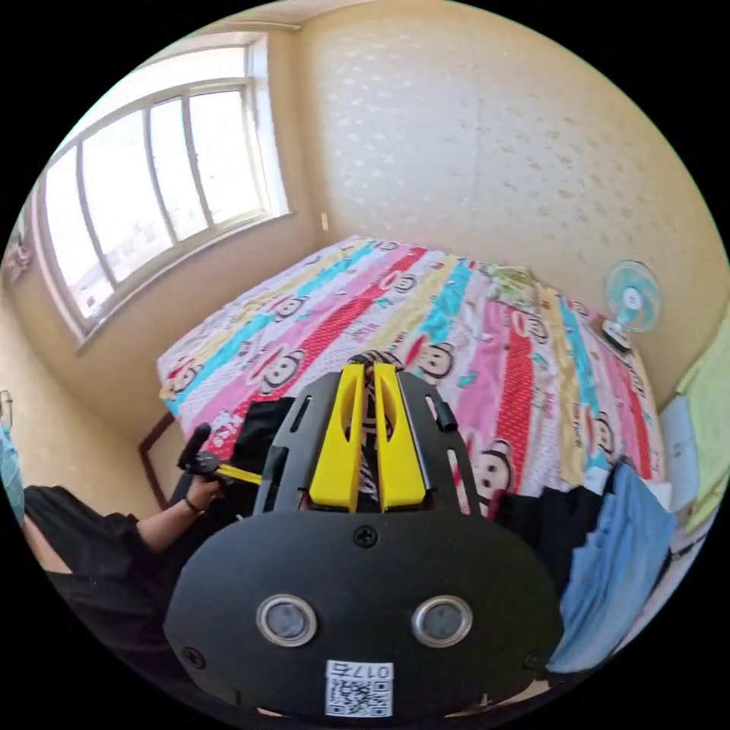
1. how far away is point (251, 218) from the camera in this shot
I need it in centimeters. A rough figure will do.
124 cm
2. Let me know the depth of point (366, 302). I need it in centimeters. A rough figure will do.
86 cm
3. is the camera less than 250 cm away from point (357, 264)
yes
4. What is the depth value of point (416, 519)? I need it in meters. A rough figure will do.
0.05 m
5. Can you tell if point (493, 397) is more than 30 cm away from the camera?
yes
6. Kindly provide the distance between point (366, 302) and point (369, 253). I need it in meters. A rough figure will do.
0.60 m
